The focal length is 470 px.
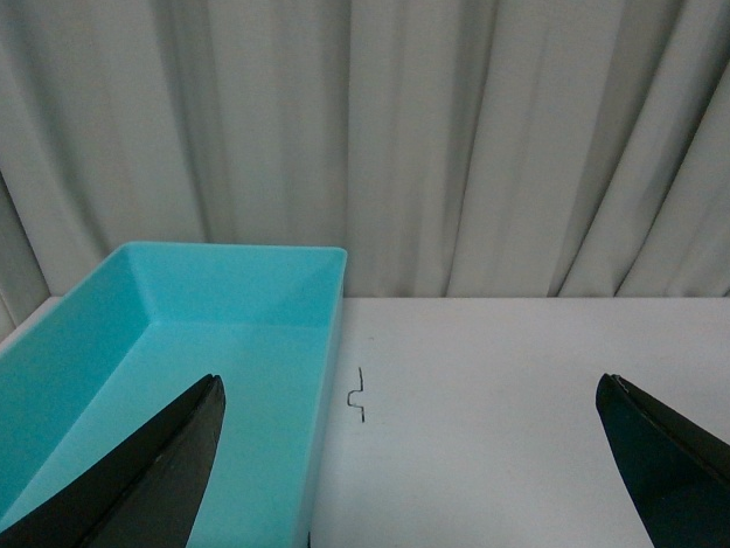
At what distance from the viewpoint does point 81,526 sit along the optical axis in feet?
0.20

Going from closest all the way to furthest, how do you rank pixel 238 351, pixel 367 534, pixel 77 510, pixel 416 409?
1. pixel 77 510
2. pixel 367 534
3. pixel 416 409
4. pixel 238 351

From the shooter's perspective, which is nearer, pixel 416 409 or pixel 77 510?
pixel 77 510

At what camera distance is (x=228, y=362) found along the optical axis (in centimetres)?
48.1

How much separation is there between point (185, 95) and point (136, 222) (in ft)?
0.54

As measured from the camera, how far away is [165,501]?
7.6cm

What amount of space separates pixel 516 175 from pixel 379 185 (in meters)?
0.15

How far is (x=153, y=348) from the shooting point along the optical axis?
1.632ft

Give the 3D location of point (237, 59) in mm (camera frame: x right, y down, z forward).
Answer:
(-118, -200, 432)

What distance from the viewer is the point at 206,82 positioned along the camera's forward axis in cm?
45.8

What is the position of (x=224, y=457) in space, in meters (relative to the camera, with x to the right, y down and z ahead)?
(-0.116, 0.152, 0.381)

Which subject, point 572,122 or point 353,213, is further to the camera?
point 353,213

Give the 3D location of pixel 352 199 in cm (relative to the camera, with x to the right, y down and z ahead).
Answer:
(-1.4, -8.2, 51.5)

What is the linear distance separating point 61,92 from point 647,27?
1.862ft

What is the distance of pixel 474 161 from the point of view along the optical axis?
0.49m

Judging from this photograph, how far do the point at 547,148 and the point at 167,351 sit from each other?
17.72 inches

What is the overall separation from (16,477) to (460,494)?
342 mm

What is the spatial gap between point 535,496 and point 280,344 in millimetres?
285

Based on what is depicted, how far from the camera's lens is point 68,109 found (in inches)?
18.35

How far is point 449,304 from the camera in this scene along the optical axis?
0.58 meters

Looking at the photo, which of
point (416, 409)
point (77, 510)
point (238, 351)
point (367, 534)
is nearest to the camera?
point (77, 510)

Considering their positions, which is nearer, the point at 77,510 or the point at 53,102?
the point at 77,510

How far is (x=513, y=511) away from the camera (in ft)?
1.16
